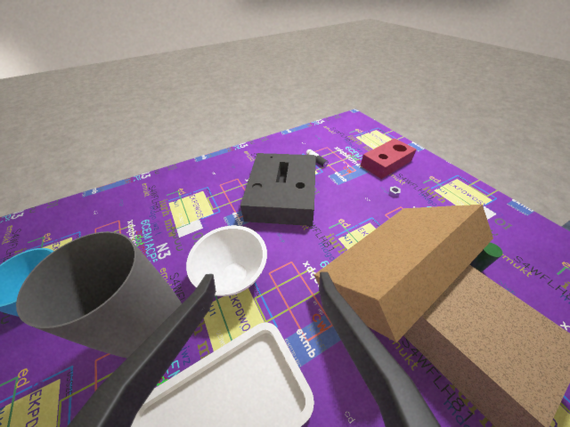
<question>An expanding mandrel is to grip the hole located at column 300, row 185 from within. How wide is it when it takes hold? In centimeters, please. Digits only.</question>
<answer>1.5</answer>
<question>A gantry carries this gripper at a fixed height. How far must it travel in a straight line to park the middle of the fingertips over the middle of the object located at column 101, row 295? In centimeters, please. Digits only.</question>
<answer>13.7</answer>
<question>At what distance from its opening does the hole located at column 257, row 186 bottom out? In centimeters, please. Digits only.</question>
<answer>0.4</answer>
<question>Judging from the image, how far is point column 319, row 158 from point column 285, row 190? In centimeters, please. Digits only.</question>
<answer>13.2</answer>
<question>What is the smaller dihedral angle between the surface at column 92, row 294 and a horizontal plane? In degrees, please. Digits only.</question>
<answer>88</answer>
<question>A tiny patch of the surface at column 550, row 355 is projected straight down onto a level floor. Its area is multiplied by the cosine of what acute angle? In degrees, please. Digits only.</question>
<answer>0</answer>
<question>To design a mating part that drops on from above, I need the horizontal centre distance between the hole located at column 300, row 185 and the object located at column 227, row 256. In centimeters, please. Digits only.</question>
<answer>15.8</answer>
